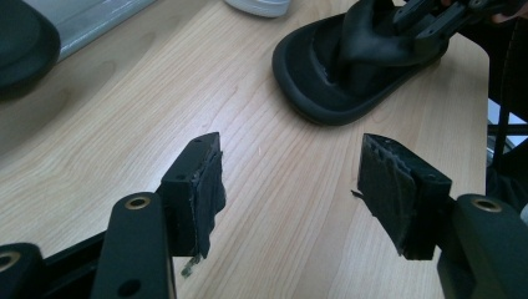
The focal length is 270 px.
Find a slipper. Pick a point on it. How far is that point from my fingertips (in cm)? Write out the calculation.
Where the fingertips would meet: pixel (288, 154), depth ~ 11.2 cm
Slipper: pixel (349, 57), depth ~ 24.2 cm
Ahead = object depth - fingertip depth = 24.2 - 11.2 = 13.0 cm
Right of the fingertips ~ 6.7 cm
Down from the fingertips ~ -8.4 cm
Distance = sqrt(ahead**2 + right**2 + down**2) = sqrt(13.0**2 + 6.7**2 + (-8.4)**2) = 16.9 cm
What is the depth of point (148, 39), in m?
0.245
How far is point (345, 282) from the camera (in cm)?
18.6
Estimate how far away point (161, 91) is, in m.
0.221
